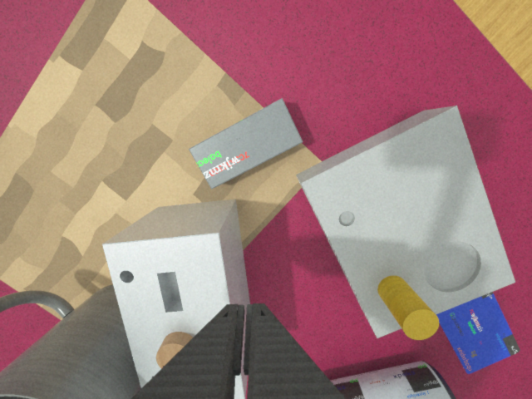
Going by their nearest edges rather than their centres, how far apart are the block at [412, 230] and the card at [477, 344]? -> 3 centimetres
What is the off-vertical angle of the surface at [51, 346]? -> 1°
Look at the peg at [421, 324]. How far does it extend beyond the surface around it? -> 4 centimetres
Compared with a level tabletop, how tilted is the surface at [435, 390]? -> 75°
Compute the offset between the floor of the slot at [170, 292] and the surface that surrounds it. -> 1 centimetre
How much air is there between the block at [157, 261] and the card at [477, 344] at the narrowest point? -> 17 centimetres
